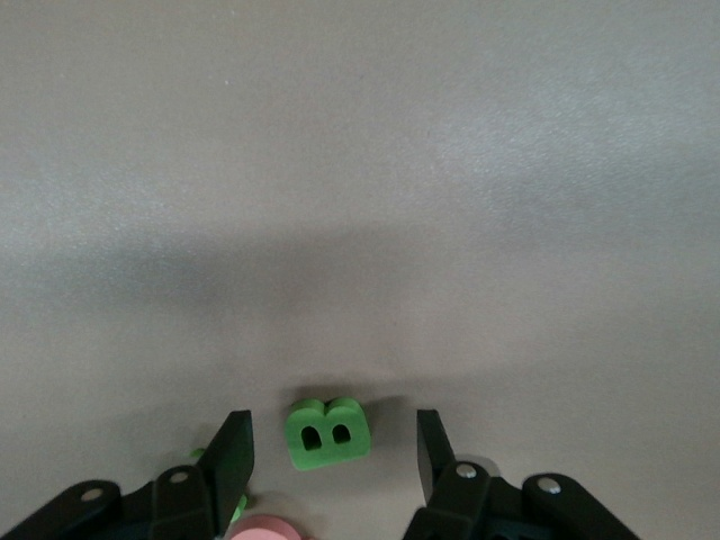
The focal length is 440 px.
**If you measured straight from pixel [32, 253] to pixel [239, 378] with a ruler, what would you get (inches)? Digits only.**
3.7

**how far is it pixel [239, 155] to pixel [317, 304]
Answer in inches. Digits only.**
2.4

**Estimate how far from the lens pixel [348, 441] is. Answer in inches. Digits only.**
6.5

